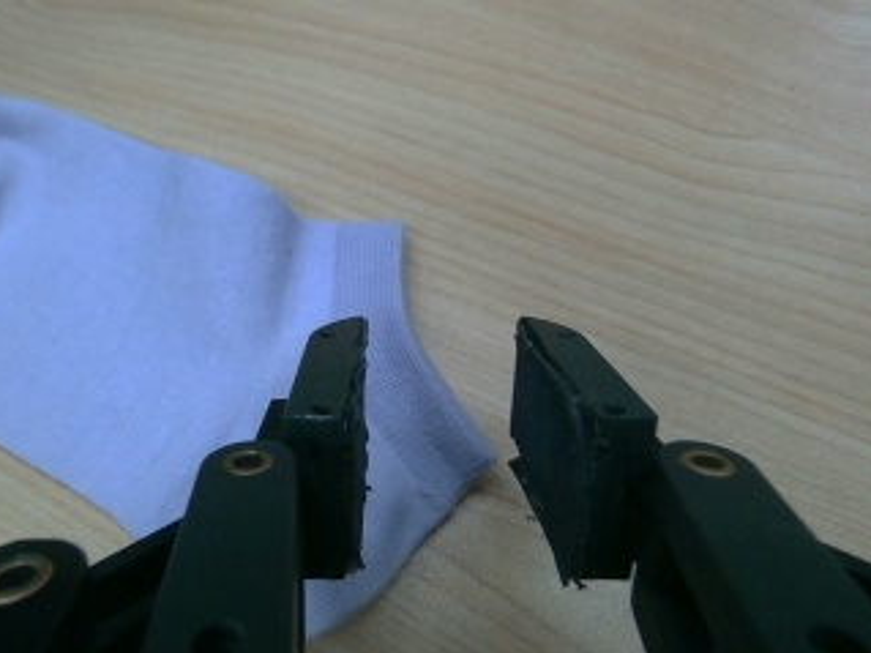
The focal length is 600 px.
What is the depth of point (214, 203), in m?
0.150
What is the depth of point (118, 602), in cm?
6.0
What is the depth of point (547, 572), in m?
0.116
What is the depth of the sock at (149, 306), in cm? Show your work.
Physical size ≈ 8.4 cm
Endpoints: (55, 477), (226, 168)
Size in pixels = sqrt((226 - 55)^2 + (477 - 168)^2) = 353 px
Depth = focal length * physical size / size in pixels = 600 * 8.4 / 353 = 14.3 cm
